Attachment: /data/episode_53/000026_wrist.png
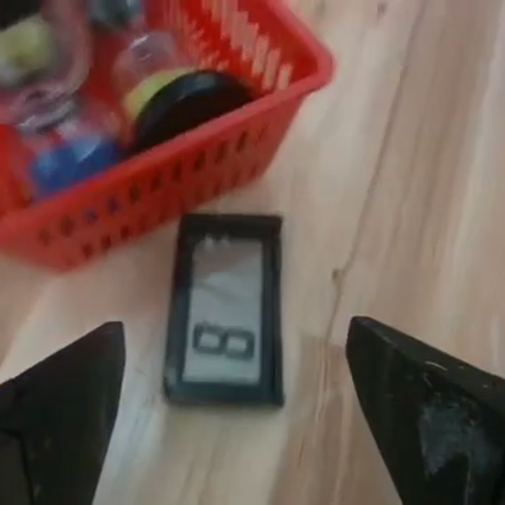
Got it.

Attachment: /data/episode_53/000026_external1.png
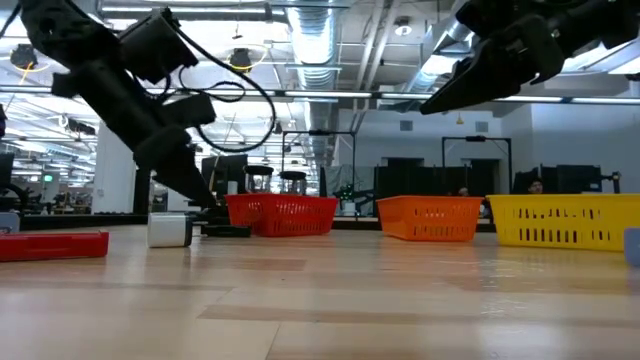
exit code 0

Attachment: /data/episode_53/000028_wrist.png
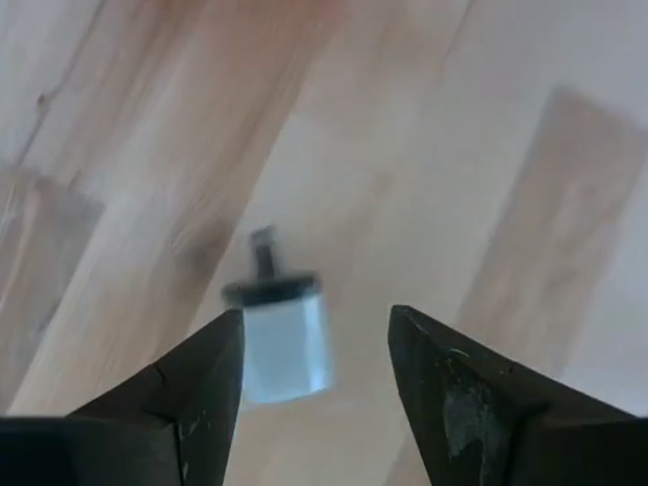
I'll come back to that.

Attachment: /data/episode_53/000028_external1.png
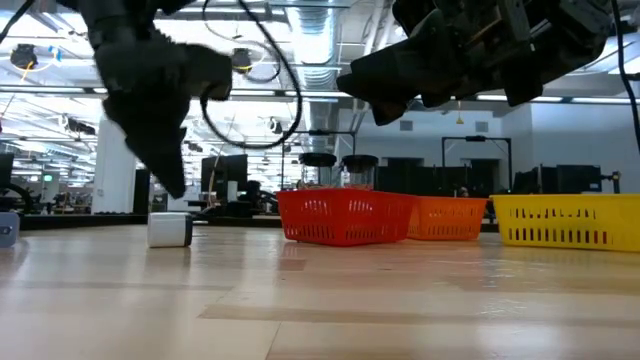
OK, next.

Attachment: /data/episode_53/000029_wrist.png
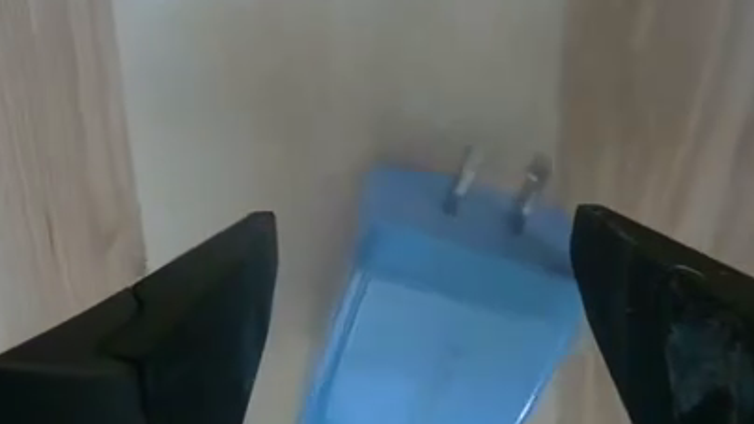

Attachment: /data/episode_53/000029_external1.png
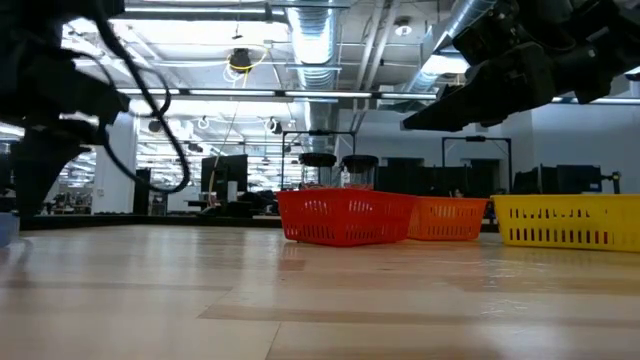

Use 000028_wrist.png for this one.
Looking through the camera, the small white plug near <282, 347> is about 0.126 meters away.
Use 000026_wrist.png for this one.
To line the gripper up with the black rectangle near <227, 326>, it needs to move 0.002 meters to the left.
